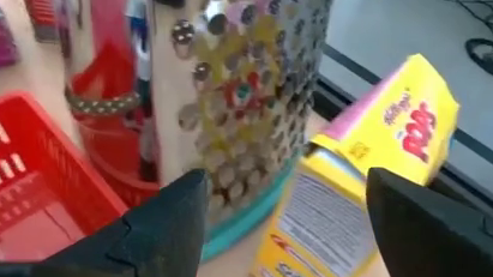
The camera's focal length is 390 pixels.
In the wrist camera view, aligning the jaws with the box at x=391, y=132 takes a move of 1.4 inches right and 0.3 inches up.
Relative to the camera, the box at x=391, y=132 sits at a depth of 5.0 inches.
